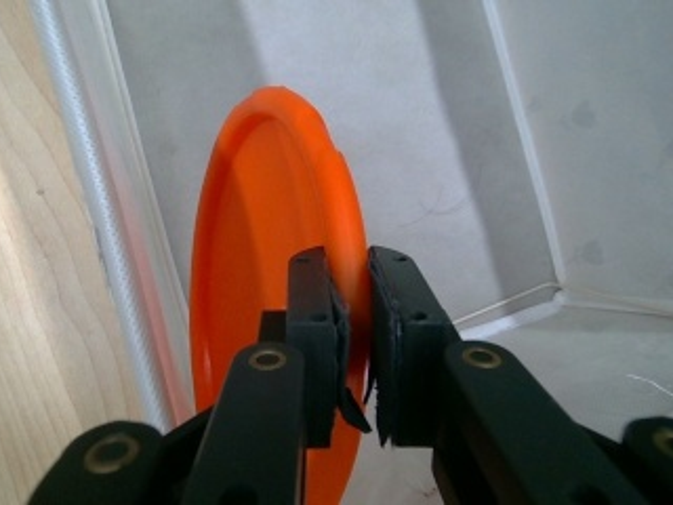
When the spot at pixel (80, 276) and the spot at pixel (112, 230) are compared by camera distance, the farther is the spot at pixel (80, 276).
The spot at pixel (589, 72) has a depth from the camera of 29 cm.
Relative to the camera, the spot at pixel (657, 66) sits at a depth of 25 cm.
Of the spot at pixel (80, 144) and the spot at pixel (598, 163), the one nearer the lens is the spot at pixel (80, 144).
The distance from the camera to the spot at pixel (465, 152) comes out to 33 cm.
